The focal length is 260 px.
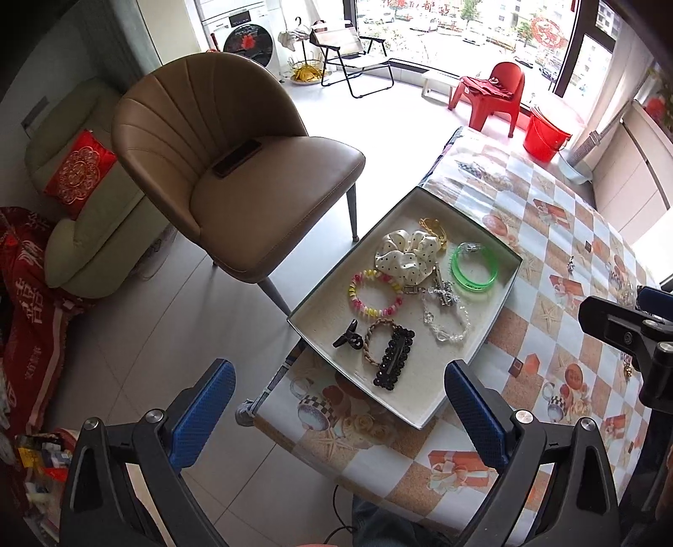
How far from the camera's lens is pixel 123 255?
0.883m

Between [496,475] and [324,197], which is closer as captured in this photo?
[496,475]

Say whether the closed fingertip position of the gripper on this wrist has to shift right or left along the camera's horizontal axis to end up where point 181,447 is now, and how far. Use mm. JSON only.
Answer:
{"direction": "left", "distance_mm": 50}

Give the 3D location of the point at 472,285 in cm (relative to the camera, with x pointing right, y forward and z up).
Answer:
(18.8, 33.5, 0.3)

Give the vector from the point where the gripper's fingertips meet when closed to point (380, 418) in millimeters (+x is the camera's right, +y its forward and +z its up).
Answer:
(50, 158, -126)

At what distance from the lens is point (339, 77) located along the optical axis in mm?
1748

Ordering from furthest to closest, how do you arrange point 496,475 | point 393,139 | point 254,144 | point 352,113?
point 352,113 → point 393,139 → point 254,144 → point 496,475

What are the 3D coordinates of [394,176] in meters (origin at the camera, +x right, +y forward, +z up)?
(0.277, 1.208, 0.562)

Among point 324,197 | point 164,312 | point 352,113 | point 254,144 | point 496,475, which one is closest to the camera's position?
point 496,475

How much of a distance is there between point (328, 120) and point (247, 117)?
992 mm

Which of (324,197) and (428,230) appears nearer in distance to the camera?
(428,230)

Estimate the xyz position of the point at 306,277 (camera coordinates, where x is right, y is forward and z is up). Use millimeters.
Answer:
(-129, 1006, 38)

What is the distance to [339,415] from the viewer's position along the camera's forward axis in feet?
0.956

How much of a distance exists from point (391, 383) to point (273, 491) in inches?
30.79

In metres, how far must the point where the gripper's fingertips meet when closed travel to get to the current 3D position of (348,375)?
0.181

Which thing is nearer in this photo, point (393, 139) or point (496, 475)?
point (496, 475)

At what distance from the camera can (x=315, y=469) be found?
275 millimetres

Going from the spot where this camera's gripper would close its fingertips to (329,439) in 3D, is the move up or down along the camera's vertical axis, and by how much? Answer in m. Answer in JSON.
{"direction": "down", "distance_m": 0.150}

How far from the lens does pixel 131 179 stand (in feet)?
2.398

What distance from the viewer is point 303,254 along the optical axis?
104.7 cm

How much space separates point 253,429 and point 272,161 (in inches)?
34.68

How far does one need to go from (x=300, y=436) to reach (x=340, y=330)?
14.8 cm

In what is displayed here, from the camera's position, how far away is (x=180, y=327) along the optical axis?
959 mm

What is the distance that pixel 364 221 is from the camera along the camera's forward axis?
1111 mm

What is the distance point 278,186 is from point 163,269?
0.873 metres

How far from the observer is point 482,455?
0.220 feet

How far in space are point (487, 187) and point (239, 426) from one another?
40.42 inches
